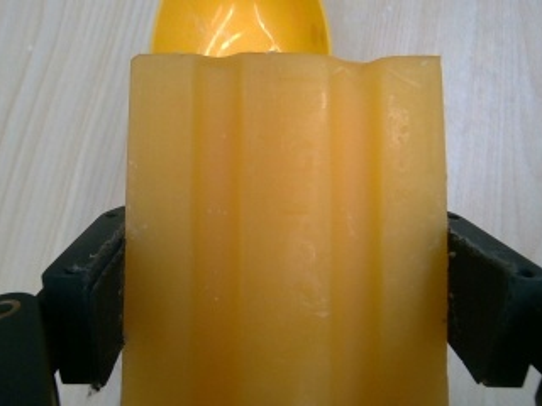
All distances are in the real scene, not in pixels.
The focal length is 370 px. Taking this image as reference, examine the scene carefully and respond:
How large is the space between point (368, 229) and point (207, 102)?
1.68 inches

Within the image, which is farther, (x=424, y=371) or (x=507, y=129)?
(x=507, y=129)

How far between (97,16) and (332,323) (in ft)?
0.781

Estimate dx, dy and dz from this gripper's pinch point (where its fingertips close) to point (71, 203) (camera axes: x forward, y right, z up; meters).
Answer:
(0.092, -0.117, 0.007)

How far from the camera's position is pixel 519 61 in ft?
0.674

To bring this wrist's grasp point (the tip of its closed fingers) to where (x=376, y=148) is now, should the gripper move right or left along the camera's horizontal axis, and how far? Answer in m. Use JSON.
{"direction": "right", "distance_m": 0.021}

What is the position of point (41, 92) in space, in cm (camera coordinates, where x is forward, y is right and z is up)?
(21.7, -14.2, 6.9)

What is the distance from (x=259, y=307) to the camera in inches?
2.91

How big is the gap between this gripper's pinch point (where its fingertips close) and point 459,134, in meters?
0.139

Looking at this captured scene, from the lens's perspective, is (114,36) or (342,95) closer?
(342,95)

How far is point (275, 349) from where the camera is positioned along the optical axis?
7.4 cm

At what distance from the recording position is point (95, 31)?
0.725 ft

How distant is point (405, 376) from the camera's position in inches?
3.05

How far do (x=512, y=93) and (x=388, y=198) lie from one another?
172 mm

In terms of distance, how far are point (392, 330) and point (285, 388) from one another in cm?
2.5

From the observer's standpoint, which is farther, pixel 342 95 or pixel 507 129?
pixel 507 129

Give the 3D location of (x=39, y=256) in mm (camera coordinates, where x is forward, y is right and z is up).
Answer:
(202, -134, -31)

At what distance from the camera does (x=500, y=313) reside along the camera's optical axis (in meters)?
0.069

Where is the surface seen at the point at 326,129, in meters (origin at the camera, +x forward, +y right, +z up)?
(0.076, 0.011, 0.015)

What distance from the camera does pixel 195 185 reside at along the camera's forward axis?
0.075 meters

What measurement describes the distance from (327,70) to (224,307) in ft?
0.174

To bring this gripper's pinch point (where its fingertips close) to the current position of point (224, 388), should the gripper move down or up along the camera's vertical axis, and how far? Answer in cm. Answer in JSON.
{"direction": "down", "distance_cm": 3.0}

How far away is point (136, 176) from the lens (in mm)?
75

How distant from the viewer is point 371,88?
0.079 metres

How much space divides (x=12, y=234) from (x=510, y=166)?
10.94 inches
